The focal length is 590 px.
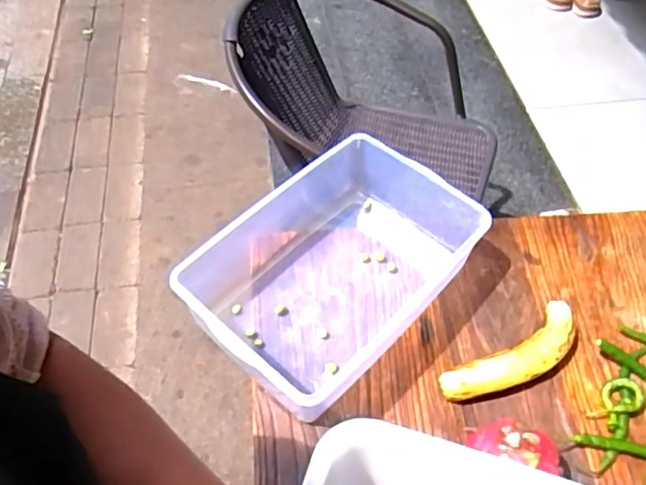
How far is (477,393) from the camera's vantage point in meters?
0.625

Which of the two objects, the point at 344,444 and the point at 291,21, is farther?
the point at 291,21

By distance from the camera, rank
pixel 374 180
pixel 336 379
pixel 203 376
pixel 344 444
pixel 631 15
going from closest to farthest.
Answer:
pixel 344 444, pixel 336 379, pixel 374 180, pixel 203 376, pixel 631 15

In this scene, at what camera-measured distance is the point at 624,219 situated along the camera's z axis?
31.78 inches

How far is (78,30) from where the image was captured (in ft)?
6.984

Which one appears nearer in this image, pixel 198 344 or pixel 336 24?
pixel 198 344

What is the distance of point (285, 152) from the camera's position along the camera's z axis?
1117mm

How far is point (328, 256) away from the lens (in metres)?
0.751

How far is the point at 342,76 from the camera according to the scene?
1.980 meters

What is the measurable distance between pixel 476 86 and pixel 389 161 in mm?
1437

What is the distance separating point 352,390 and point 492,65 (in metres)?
1.764

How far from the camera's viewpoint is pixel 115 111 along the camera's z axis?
6.257 feet

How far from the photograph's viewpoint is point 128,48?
2.042 m

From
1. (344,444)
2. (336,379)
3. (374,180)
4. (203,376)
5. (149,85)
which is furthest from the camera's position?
(149,85)

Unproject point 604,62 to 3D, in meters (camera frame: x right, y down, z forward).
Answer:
(1.128, -0.719, 2.367)

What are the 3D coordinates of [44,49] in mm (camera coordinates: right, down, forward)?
(-990, -687, 2107)

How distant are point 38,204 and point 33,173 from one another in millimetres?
119

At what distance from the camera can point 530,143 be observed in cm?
191.6

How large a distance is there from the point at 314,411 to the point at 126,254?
110.1 centimetres

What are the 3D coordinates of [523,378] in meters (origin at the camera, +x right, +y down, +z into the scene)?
(0.213, 0.145, 0.628)

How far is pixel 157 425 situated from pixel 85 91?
1830 millimetres

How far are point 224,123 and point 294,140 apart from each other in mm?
943

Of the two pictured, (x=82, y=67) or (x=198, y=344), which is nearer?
(x=198, y=344)
